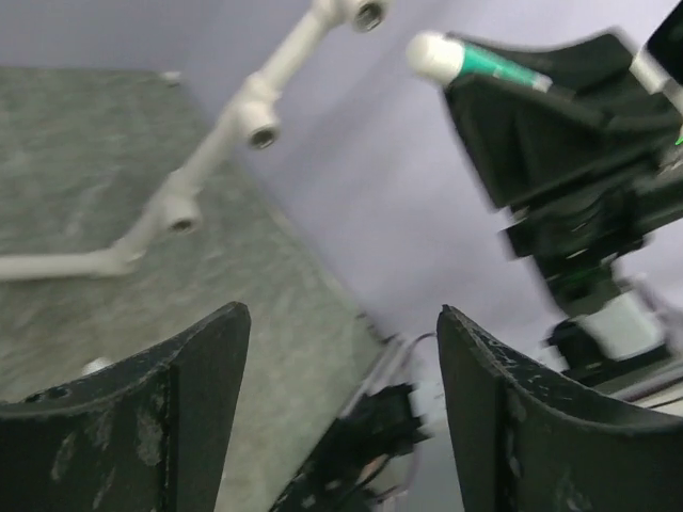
**Question:** Before the grasp: does the white cap at x=433, y=50 fit within a 40 millimetres grip aperture?
A) Yes
B) No
**Answer:** A)

